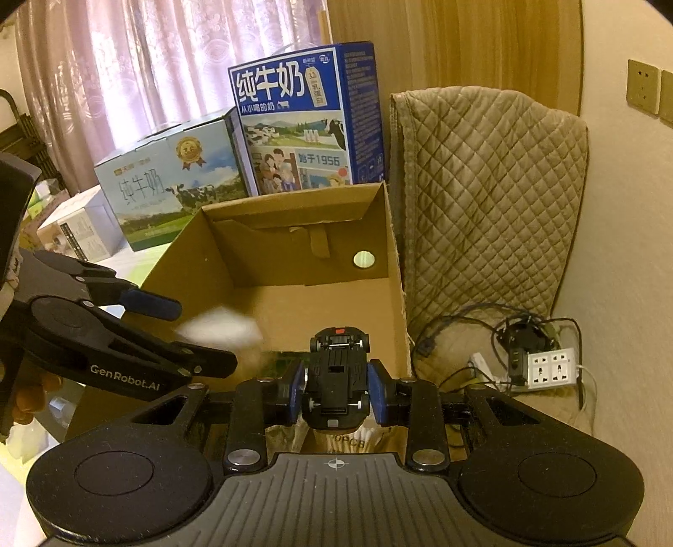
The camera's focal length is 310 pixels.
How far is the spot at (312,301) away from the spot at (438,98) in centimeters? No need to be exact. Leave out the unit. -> 39
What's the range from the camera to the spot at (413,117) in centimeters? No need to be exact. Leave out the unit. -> 44
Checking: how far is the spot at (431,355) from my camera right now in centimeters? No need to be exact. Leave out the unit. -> 69
